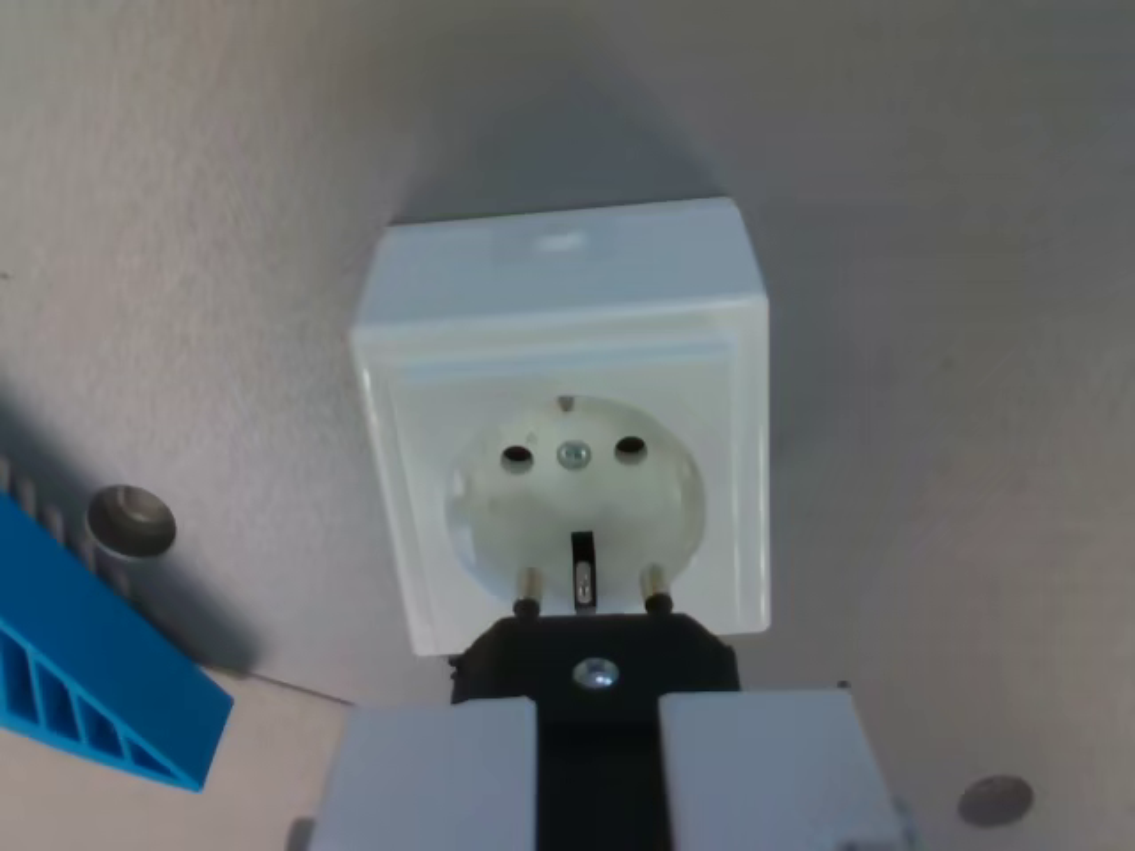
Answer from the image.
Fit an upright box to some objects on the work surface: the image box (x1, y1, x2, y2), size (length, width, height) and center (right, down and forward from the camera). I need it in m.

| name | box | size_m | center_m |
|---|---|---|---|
| white power socket | [351, 199, 770, 654] | [0.058, 0.058, 0.050] | [0.001, -0.002, 0.185] |

